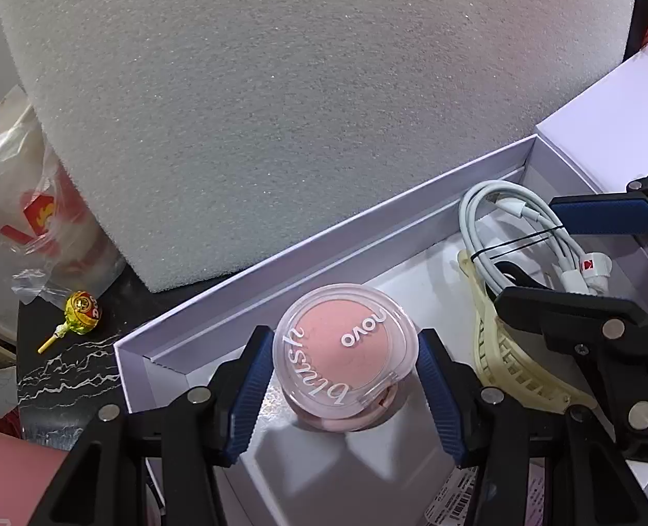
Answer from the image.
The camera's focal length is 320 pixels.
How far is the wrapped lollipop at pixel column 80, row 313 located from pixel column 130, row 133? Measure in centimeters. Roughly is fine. 14 centimetres
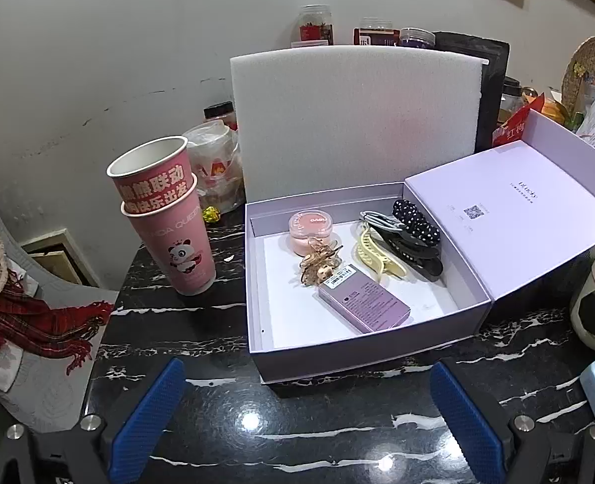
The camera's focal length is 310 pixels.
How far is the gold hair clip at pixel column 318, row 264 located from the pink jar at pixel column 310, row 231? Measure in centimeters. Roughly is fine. 5 centimetres
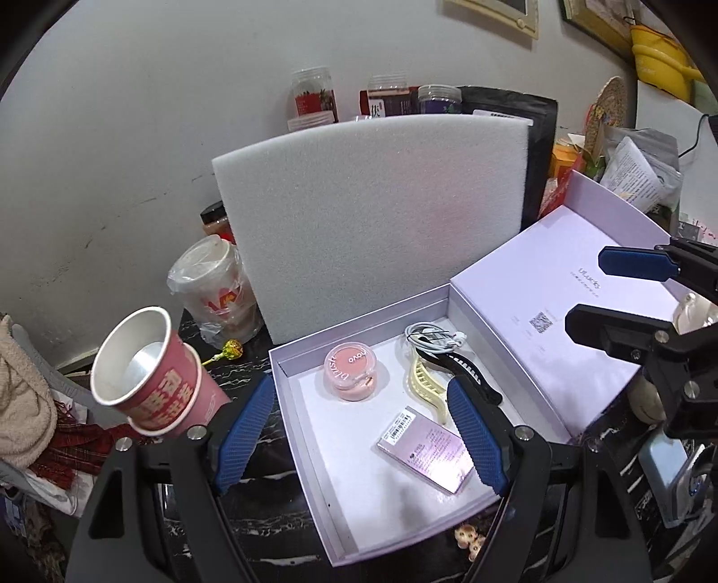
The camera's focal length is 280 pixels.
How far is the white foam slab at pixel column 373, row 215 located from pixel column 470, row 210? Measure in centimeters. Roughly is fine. 11 centimetres
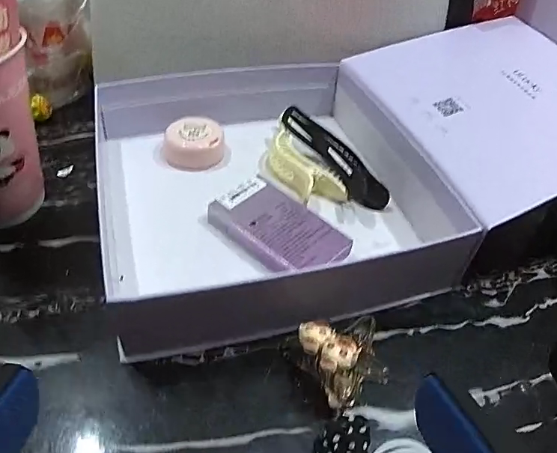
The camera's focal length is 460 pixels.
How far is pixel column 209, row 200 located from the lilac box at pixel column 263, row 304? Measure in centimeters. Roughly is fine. 12 centimetres
